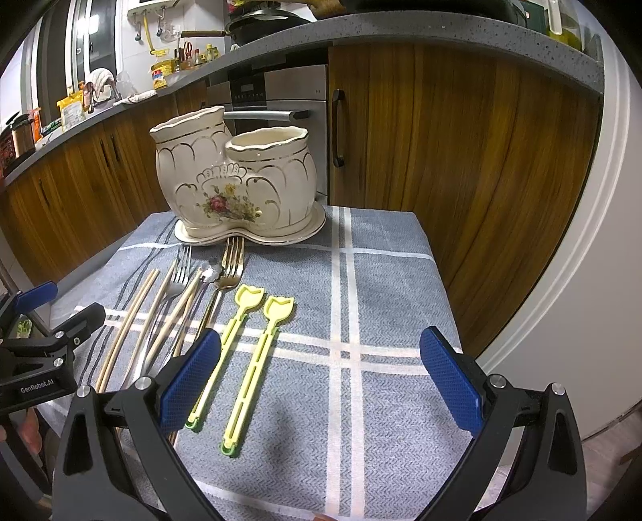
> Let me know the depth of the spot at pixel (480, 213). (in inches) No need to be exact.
About 12 inches
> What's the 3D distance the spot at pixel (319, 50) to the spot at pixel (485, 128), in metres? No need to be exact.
About 0.35 metres
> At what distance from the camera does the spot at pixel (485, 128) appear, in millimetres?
About 229 millimetres
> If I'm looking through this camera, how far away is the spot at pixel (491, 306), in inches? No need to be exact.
About 14 inches
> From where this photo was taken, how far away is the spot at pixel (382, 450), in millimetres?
About 118 millimetres
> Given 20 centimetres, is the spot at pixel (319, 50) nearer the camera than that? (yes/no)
No
